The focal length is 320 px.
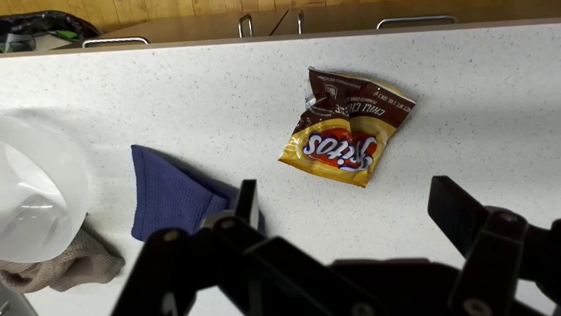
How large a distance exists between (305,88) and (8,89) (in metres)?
0.37

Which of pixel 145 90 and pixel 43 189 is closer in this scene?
pixel 145 90

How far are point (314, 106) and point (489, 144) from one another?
20.9cm

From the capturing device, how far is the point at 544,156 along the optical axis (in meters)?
0.36

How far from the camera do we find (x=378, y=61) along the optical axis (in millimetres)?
339

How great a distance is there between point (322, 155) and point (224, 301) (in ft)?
1.15

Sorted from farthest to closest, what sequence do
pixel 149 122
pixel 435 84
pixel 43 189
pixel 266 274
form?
pixel 43 189, pixel 149 122, pixel 435 84, pixel 266 274

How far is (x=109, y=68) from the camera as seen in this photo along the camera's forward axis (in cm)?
37.5

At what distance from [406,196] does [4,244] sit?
52.5 cm

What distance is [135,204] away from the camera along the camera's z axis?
1.557 feet

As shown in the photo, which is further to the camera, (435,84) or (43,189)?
(43,189)

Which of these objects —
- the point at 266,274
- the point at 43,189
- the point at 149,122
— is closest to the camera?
the point at 266,274

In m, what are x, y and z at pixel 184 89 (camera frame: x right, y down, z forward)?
(-0.115, -0.082, 0.378)

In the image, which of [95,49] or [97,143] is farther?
[97,143]

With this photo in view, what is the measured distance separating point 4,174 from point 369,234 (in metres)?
0.51

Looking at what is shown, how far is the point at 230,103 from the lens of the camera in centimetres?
38.1

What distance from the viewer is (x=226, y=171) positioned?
42.7cm

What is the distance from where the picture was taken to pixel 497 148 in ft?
1.20

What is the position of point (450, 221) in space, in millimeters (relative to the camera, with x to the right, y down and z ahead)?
(74, 28, 142)

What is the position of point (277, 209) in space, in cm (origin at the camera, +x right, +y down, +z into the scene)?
(-0.7, 7.0, 44.7)

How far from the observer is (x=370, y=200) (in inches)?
16.56

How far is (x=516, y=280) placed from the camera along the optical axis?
0.08m

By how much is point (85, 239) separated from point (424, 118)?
19.47 inches
